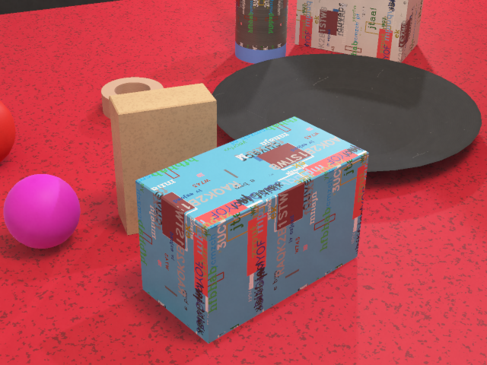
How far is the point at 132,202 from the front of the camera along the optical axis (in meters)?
0.520

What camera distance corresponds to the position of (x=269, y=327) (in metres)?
0.455

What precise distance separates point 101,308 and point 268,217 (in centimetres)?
11.9

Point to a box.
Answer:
(249,223)

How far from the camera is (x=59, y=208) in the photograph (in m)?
0.494

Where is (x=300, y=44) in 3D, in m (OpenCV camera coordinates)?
(0.061, -0.149, 0.840)

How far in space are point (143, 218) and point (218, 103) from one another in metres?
0.242

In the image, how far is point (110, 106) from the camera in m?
0.507

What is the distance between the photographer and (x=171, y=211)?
0.422m

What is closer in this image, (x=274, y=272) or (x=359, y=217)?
(x=274, y=272)

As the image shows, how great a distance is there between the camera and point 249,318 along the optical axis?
0.459 m

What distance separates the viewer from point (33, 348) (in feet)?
1.435

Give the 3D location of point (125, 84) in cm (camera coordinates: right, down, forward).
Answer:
(-10.7, -8.8, 70.4)

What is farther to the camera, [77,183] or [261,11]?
[261,11]

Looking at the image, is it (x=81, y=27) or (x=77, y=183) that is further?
(x=81, y=27)

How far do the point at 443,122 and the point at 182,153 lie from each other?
26.1cm

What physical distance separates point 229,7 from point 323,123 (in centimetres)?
33.0

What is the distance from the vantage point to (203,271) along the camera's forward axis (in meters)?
0.418
